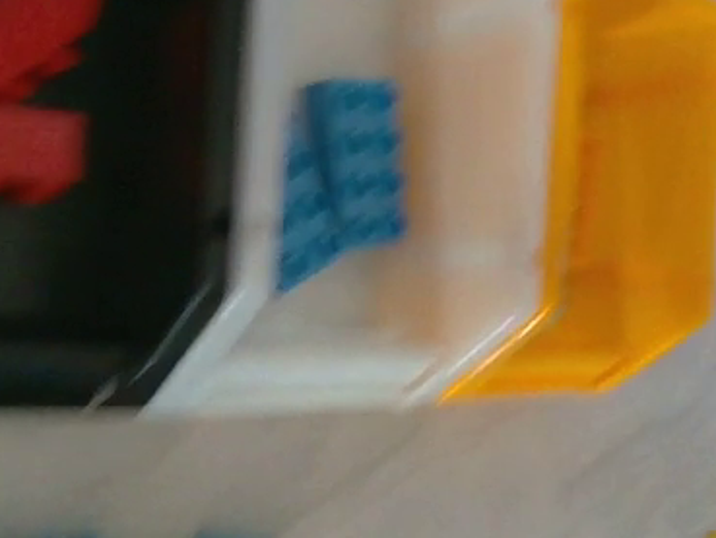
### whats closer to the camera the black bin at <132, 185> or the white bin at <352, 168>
black bin

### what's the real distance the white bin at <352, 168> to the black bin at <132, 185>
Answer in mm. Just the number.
88

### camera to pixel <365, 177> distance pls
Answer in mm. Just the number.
289

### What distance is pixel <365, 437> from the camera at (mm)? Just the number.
323

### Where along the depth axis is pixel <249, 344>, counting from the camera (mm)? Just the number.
283

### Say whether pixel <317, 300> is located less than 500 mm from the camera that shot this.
Yes.

